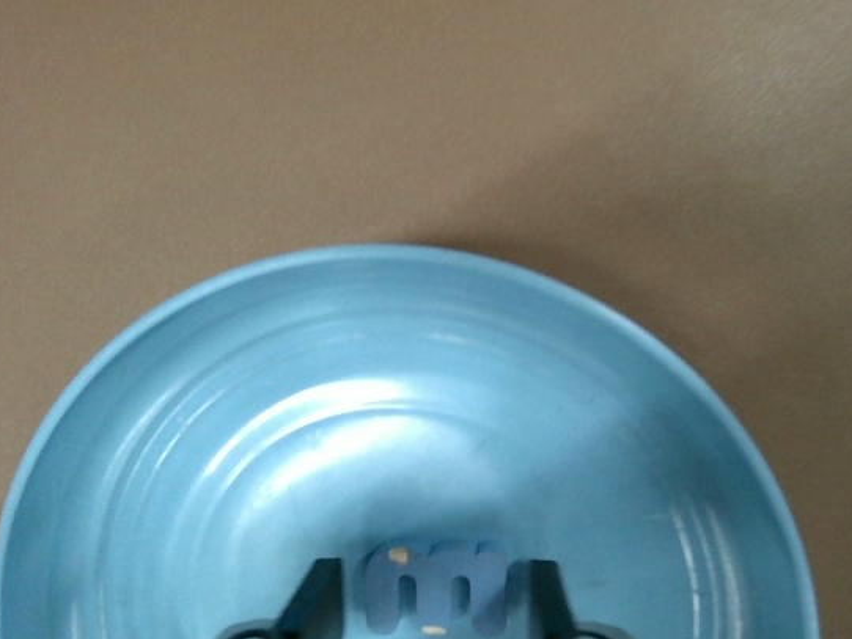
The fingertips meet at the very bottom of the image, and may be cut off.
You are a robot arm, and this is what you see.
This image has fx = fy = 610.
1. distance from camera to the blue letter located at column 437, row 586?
15.7 cm
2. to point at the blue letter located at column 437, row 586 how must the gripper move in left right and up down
0.2 cm to the right / 1.0 cm up
